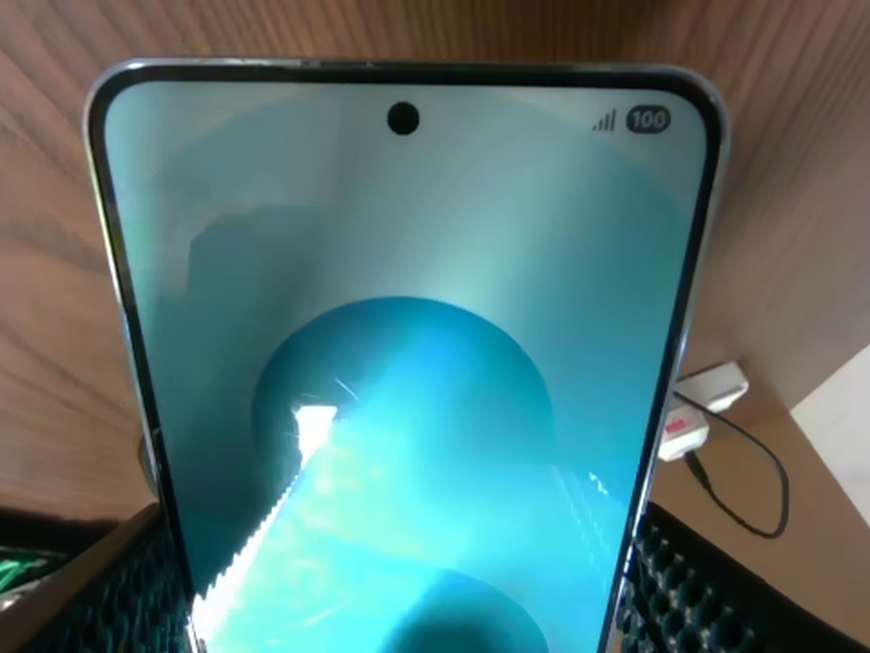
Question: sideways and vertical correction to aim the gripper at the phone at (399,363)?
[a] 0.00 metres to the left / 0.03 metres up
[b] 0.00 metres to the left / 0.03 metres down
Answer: a

